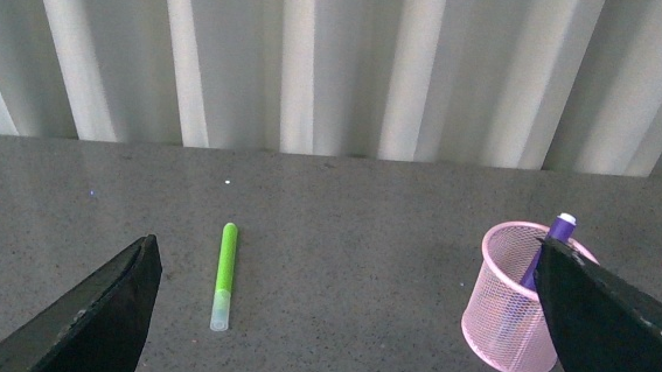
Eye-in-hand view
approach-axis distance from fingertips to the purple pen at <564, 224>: 22.1 cm
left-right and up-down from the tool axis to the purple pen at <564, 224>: Right by 20.6 cm, then down by 16.6 cm
